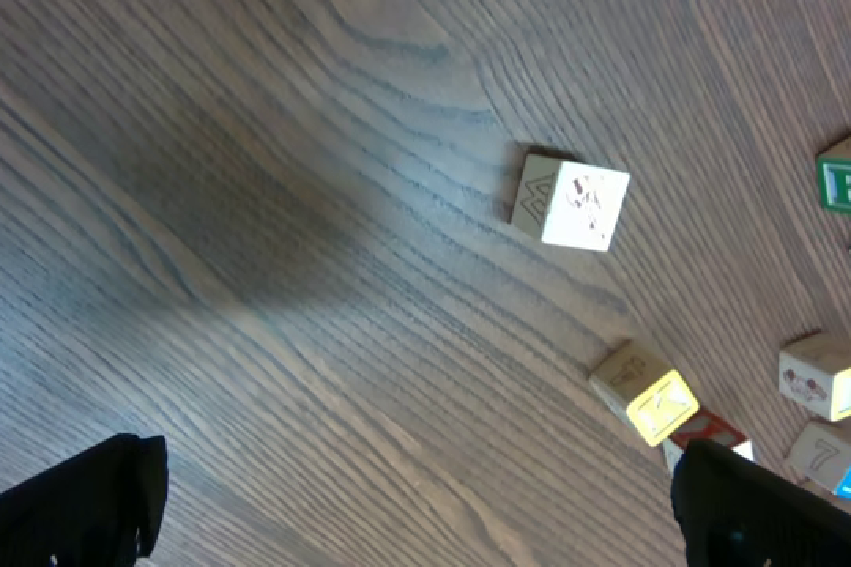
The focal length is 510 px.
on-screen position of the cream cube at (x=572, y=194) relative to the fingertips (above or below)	above
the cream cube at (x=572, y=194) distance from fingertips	13 cm
